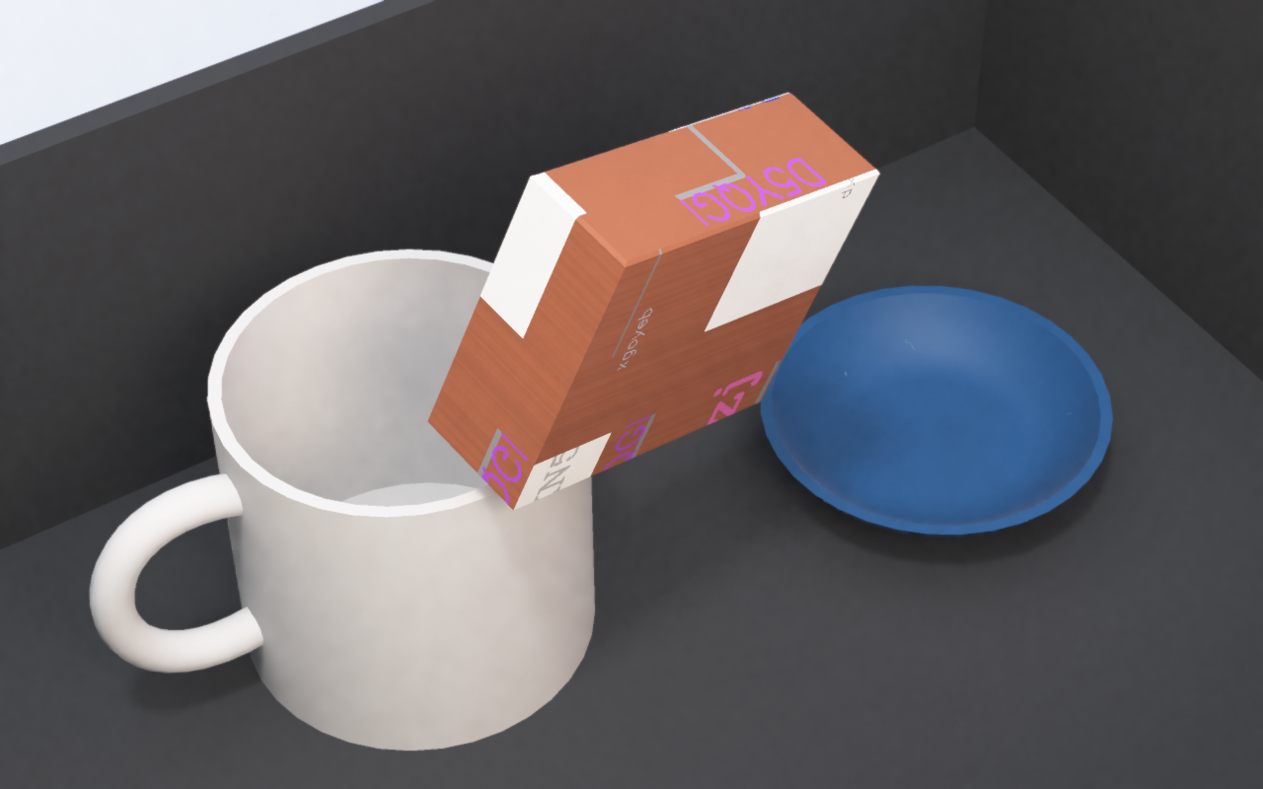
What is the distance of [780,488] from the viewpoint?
2.365ft

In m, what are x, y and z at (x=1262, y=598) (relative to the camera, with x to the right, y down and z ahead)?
(0.156, 0.050, 0.693)

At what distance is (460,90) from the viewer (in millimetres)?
698

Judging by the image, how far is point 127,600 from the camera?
62.9cm

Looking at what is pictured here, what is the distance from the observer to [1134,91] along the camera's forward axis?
74.6cm

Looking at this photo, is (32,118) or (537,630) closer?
(537,630)

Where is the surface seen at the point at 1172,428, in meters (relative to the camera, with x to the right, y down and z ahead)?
(0.142, 0.009, 0.735)

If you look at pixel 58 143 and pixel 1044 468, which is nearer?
pixel 58 143

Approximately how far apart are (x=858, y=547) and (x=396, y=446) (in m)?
0.119

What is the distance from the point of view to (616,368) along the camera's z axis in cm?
57.9

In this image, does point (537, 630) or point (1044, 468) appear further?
point (1044, 468)

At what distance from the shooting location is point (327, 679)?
65.0cm

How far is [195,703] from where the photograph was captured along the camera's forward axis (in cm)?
67.3

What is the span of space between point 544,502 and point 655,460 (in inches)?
4.23

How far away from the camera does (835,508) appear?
716mm

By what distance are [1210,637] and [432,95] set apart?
0.232m

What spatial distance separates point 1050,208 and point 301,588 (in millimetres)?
273
